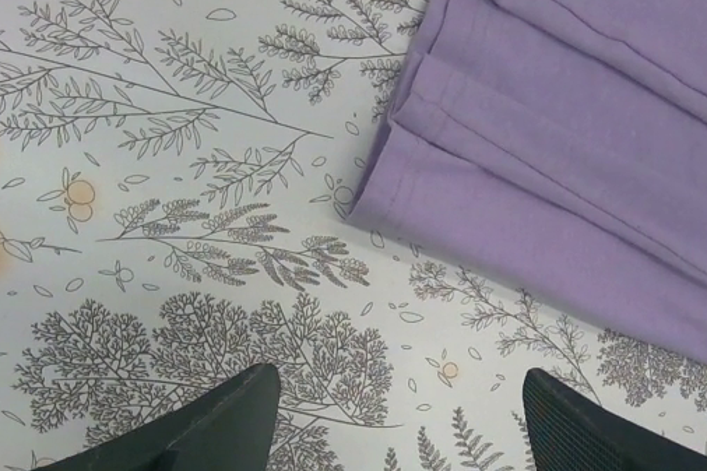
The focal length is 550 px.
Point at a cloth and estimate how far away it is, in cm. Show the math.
Pixel: (689, 210)
Opposite edges: (597, 320), (683, 113)
Apparent size = √((683 − 597)² + (320 − 113)²) = 224 px
Physical size ≈ 11.3 cm
Distance = focal length × physical size ÷ apparent size = 550 × 11.3 ÷ 224 = 27.7 cm
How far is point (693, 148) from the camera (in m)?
0.28
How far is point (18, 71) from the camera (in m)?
0.21
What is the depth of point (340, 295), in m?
0.24
